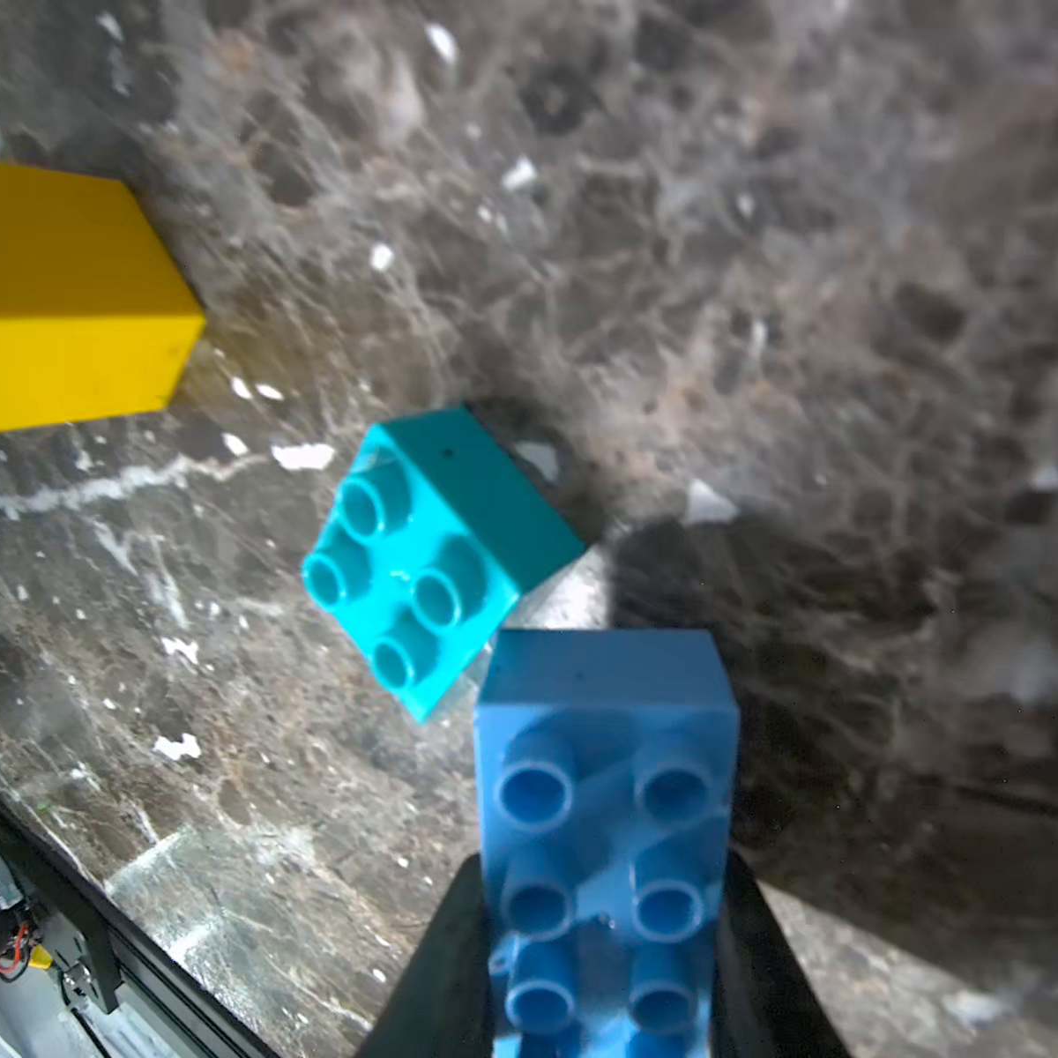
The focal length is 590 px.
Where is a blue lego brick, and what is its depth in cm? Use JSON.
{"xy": [609, 718], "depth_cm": 7.2}
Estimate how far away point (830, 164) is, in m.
0.066
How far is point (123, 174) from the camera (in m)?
0.124
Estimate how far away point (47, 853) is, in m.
0.325
